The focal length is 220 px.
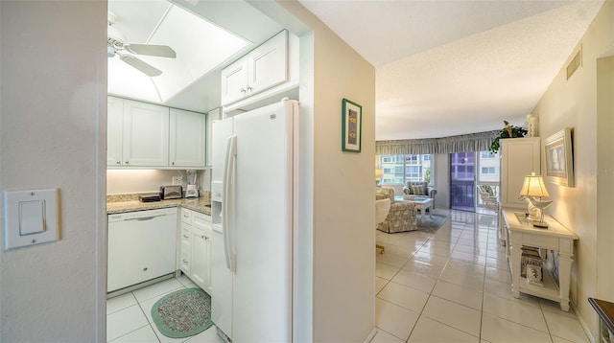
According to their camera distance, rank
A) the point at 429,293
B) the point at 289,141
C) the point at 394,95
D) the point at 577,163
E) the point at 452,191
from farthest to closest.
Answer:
the point at 452,191
the point at 394,95
the point at 429,293
the point at 577,163
the point at 289,141

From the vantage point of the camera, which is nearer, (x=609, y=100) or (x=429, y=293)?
(x=609, y=100)

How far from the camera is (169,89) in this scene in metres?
2.59

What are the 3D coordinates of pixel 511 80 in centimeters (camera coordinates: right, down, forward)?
(241, -107, 258)

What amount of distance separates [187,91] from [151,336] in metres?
2.33

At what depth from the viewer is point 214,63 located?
75.5 inches

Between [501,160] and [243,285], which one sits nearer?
[243,285]

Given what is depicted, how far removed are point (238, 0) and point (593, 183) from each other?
275cm

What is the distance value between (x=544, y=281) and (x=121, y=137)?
5054 mm

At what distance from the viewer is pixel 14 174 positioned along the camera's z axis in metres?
0.50

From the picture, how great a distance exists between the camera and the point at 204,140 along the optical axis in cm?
333

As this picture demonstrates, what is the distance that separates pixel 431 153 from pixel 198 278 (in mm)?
7404

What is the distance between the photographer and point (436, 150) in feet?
23.4

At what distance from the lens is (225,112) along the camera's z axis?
197cm

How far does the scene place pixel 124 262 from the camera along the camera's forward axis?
7.76 feet

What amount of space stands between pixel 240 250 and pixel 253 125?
2.82ft

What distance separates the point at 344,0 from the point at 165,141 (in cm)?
286

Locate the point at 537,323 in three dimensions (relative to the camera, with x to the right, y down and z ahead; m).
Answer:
(2.03, 1.34, 1.93)

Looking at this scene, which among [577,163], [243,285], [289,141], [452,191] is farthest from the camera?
[452,191]

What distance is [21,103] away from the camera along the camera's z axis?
1.67 feet

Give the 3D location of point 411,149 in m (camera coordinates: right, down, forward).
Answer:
(3.65, -0.76, 7.70)

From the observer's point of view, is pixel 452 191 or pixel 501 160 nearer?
pixel 501 160

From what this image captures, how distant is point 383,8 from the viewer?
1.19 m
